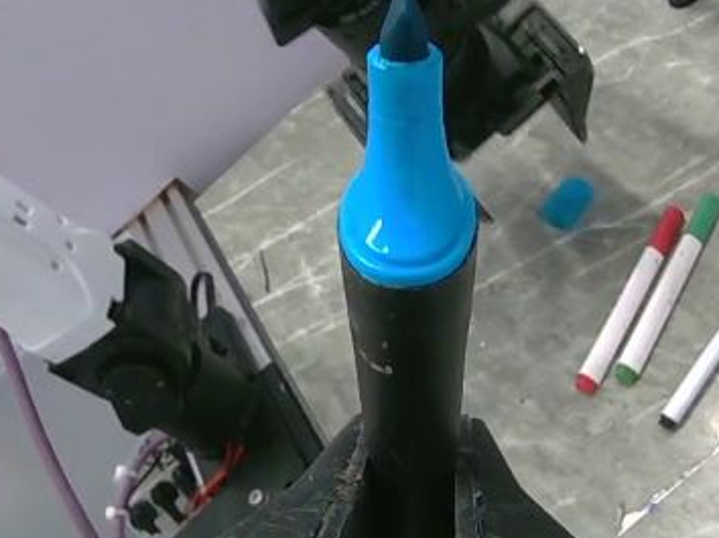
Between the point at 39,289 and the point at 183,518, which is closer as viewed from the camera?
the point at 39,289

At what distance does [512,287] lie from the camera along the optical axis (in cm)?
50.1

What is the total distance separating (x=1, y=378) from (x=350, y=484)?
77.1cm

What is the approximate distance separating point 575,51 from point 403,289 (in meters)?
0.363

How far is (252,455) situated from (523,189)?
0.838 feet

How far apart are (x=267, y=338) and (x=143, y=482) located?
13.6cm

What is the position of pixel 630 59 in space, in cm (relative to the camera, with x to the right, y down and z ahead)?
(18.9, -14.6, 55.1)

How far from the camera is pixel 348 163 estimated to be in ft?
2.187

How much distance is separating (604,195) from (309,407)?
0.784 feet

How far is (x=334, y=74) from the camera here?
0.789 meters

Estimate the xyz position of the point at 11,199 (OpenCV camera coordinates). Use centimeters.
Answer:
(-17.3, -3.4, 42.3)

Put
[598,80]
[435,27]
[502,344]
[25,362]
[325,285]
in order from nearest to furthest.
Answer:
1. [435,27]
2. [502,344]
3. [598,80]
4. [325,285]
5. [25,362]

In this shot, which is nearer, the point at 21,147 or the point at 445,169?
the point at 445,169

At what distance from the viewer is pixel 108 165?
2.492 ft

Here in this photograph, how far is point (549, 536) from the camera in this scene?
3.35 inches

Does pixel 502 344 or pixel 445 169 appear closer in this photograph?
pixel 445 169

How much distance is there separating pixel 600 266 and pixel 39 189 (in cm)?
51.3

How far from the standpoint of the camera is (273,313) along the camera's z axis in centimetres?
61.7

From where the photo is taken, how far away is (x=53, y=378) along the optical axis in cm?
73.2

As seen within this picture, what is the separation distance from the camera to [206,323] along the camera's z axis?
0.638m

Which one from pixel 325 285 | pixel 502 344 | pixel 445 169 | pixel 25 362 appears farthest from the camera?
pixel 25 362

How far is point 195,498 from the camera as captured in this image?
1.772 feet

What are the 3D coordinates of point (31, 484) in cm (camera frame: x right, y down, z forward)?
(-26.6, 17.6, 66.6)
